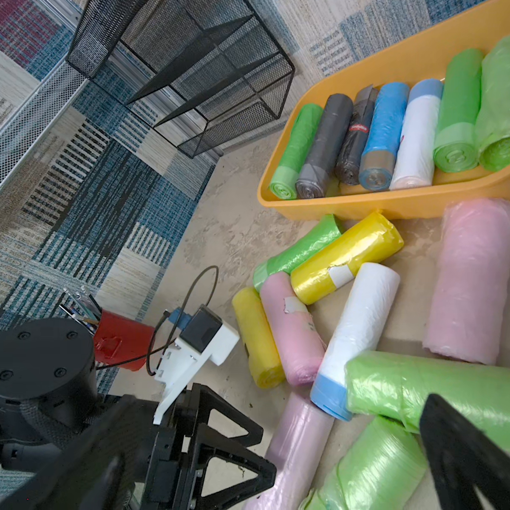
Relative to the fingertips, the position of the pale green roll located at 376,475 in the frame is lower.
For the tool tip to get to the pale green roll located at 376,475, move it 7.2 cm to the right, 14.9 cm down and 6.2 cm forward.
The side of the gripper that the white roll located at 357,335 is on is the right.
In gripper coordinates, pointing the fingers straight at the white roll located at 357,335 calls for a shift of 7.5 cm to the right and 10.8 cm down.
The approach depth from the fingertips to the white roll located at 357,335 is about 16.0 cm.
